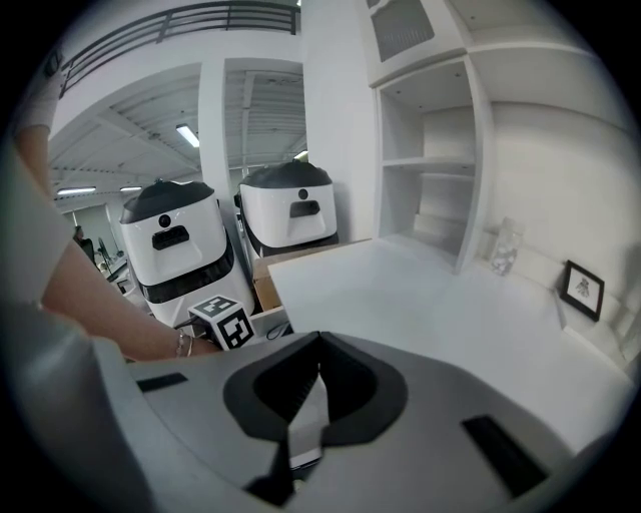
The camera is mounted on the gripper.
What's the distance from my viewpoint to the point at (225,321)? 0.188 m.
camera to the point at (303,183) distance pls I'd say 0.708 m.
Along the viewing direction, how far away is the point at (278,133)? 3.368 m from the camera.
